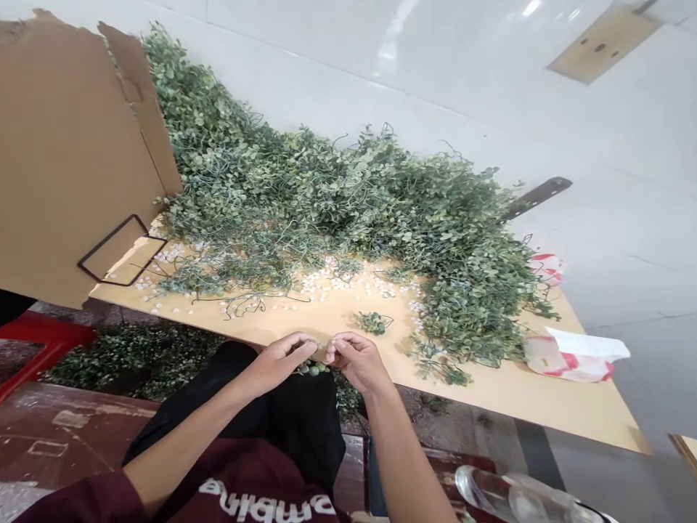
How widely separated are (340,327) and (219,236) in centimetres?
36.0

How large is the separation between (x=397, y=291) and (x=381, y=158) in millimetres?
409

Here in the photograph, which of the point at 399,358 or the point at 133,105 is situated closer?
the point at 133,105

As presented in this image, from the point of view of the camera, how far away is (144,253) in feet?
1.282

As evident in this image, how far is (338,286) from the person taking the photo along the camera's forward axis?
0.528 meters

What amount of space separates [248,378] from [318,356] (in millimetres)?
119

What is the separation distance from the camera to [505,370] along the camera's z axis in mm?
557

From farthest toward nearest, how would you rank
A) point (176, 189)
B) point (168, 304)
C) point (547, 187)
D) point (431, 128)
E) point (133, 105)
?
point (547, 187), point (431, 128), point (176, 189), point (168, 304), point (133, 105)

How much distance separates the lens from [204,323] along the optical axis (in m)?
0.358

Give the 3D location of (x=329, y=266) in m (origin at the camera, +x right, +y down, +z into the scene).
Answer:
(-0.049, 0.015, 0.550)

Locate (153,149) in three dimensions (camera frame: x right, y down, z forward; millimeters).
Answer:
(-328, -251, 332)

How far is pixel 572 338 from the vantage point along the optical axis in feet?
1.941

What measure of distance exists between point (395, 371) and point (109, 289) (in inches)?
22.43

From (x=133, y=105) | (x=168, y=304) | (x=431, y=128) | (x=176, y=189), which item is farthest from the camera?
(x=431, y=128)

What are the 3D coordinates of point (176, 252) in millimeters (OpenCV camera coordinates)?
(-358, -24, 417)

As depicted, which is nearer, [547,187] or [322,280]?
[322,280]

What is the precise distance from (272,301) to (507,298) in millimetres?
570

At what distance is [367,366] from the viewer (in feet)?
1.203

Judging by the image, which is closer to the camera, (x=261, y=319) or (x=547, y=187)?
(x=261, y=319)

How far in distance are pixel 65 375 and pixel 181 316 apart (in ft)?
2.835

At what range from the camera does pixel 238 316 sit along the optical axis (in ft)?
1.271

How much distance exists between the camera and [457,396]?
1.590ft

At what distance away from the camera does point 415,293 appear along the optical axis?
613 millimetres
